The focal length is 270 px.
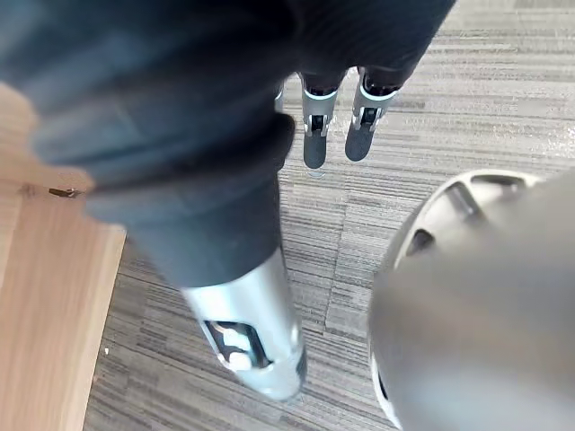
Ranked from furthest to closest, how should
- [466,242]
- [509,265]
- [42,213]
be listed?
1. [42,213]
2. [466,242]
3. [509,265]

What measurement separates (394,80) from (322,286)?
1.619 feet

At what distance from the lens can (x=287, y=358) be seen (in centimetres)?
8.2

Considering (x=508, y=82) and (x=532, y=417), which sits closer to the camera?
(x=532, y=417)

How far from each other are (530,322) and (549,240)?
0.101 feet

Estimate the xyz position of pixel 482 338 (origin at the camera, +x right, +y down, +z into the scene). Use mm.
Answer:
(76, 42, 101)

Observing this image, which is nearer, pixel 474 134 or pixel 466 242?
pixel 466 242

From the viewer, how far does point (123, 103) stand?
0.126ft

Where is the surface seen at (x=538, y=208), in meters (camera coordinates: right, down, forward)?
(0.105, -0.007, 0.109)

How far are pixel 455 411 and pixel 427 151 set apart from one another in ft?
1.759

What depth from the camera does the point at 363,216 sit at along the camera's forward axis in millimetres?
564

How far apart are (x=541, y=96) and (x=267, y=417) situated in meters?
0.825

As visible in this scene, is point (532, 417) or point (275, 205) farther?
point (532, 417)

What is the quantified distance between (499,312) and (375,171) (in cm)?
50.4

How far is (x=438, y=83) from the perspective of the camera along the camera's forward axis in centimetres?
54.7

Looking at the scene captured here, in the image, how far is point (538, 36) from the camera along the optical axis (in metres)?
0.499

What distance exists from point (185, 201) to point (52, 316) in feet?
3.100

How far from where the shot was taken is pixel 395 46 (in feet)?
0.253

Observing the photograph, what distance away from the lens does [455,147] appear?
525 mm

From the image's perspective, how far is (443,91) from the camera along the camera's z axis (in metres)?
0.543

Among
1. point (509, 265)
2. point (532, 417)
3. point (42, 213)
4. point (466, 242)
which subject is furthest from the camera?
point (42, 213)

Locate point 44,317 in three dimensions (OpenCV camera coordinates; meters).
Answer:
(-0.642, 0.251, 0.742)

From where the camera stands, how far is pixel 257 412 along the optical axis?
588 mm
